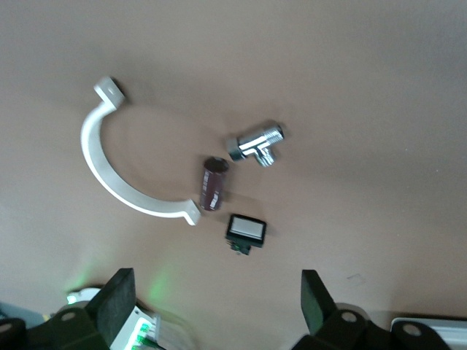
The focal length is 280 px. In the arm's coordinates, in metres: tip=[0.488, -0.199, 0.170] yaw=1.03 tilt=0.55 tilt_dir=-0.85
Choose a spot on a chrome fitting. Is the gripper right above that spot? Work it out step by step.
Chrome fitting: pixel (257, 143)
Spot straight below the gripper: (252, 151)
Offset right in the picture ≈ 0.004 m
Offset up in the picture ≈ 0.009 m
Picture right, in the arm's axes = (cos(yaw), sin(yaw)) = (cos(1.03), sin(1.03)) = (0.515, 0.857)
Picture up, in the arm's axes = (-sin(yaw), cos(yaw)) = (-0.857, 0.515)
Move = offset right × picture right + offset up × picture up = 0.004 × (0.515, 0.857) + 0.009 × (-0.857, 0.515) = (-0.006, 0.008) m
Target = tip + move = (0.488, -0.199) + (-0.006, 0.008) = (0.482, -0.191) m
Distance to move = √((-0.006)² + 0.008²) = 0.010 m
Lined up (within 0.02 m)? 0.010 < 0.02, so yes
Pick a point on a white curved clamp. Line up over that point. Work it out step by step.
White curved clamp: pixel (108, 175)
Spot straight below the gripper: (252, 151)
Offset right in the picture ≈ -0.188 m
Offset up in the picture ≈ -0.057 m
Picture right, in the arm's axes = (cos(yaw), sin(yaw)) = (cos(1.03), sin(1.03)) = (0.515, 0.857)
Picture up, in the arm's axes = (-sin(yaw), cos(yaw)) = (-0.857, 0.515)
Move = offset right × picture right + offset up × picture up = -0.188 × (0.515, 0.857) + (-0.057) × (-0.857, 0.515) = (-0.048, -0.190) m
Target = tip + move = (0.488, -0.199) + (-0.048, -0.190) = (0.440, -0.389) m
Distance to move = √((-0.048)² + (-0.190)²) = 0.196 m
Lined up before moving (within 0.02 m)? 0.196 ≥ 0.02, so no
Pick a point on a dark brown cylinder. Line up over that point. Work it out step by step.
Dark brown cylinder: pixel (213, 184)
Spot straight below the gripper: (252, 151)
Offset right in the picture ≈ -0.044 m
Offset up in the picture ≈ -0.044 m
Picture right, in the arm's axes = (cos(yaw), sin(yaw)) = (cos(1.03), sin(1.03)) = (0.515, 0.857)
Picture up, in the arm's axes = (-sin(yaw), cos(yaw)) = (-0.857, 0.515)
Move = offset right × picture right + offset up × picture up = -0.044 × (0.515, 0.857) + (-0.044) × (-0.857, 0.515) = (0.015, -0.060) m
Target = tip + move = (0.488, -0.199) + (0.015, -0.060) = (0.503, -0.259) m
Distance to move = √(0.015² + (-0.060)²) = 0.062 m
Lined up before moving (within 0.02 m)? 0.062 ≥ 0.02, so no
